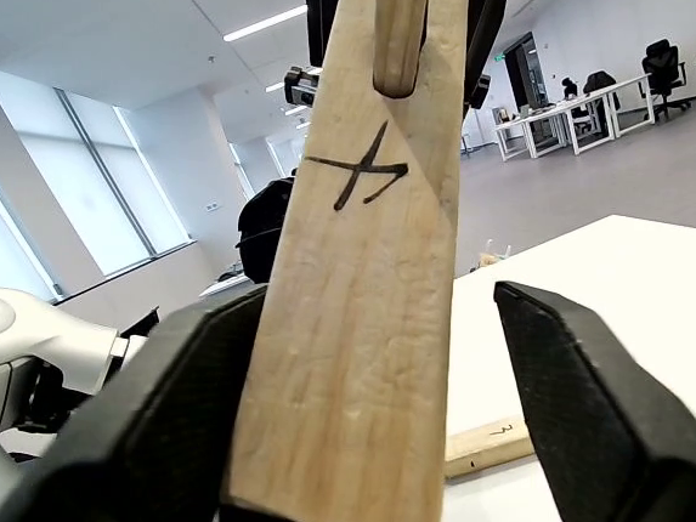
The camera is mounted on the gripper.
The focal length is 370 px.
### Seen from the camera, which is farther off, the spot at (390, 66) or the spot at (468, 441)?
The spot at (468, 441)

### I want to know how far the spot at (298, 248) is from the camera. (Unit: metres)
0.079 meters

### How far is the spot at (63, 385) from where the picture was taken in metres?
0.250 meters

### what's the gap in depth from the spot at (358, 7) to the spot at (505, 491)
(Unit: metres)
0.206 meters

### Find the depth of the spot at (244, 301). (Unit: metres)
0.080 meters

